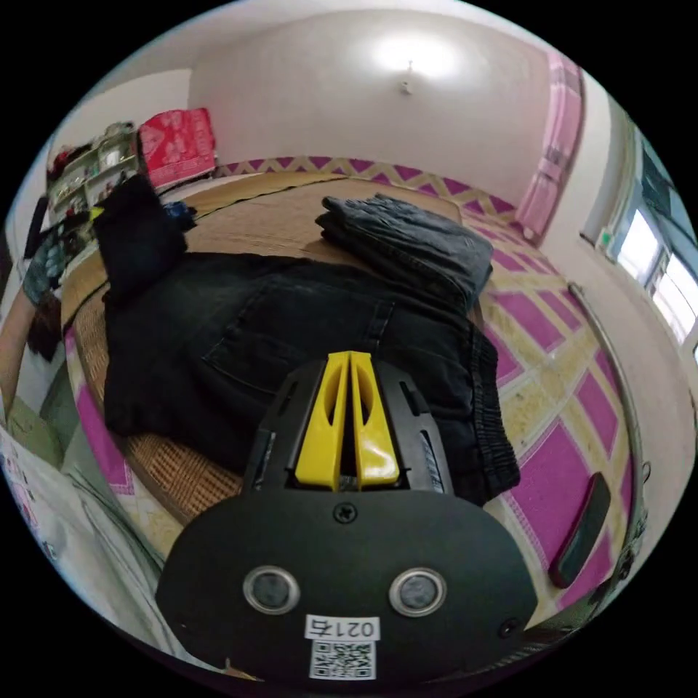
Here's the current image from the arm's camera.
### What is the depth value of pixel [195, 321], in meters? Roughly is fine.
Roughly 0.24 meters from the viewpoint.

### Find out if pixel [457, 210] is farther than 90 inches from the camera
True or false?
False.

